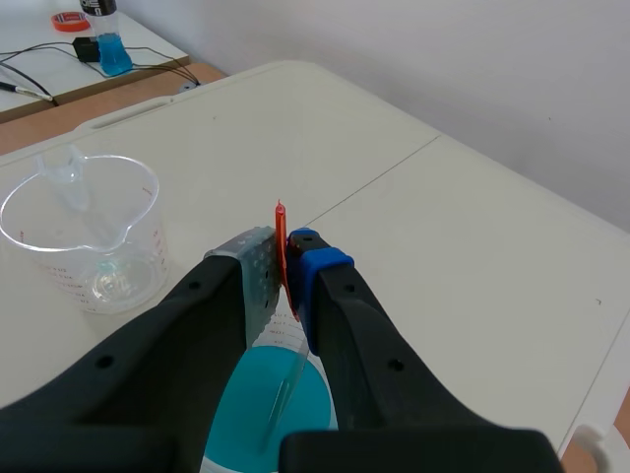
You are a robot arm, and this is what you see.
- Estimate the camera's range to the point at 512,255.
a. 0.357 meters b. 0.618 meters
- a
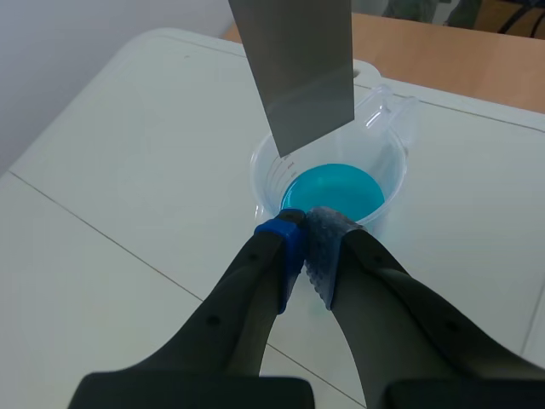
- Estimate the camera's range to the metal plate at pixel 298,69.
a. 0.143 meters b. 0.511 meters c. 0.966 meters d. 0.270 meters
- a
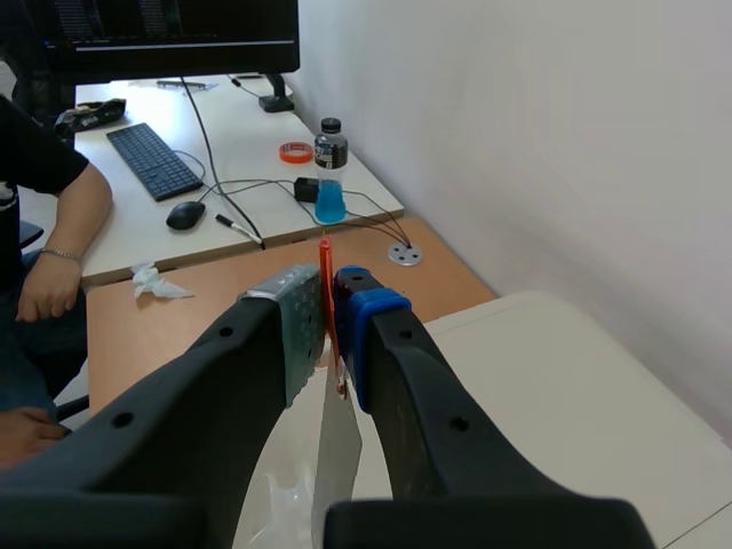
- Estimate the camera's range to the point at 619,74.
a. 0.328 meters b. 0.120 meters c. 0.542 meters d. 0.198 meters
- c
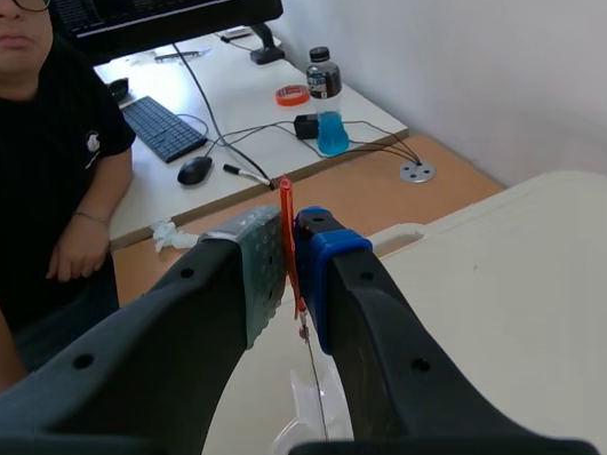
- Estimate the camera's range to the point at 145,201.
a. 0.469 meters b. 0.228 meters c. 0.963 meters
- c
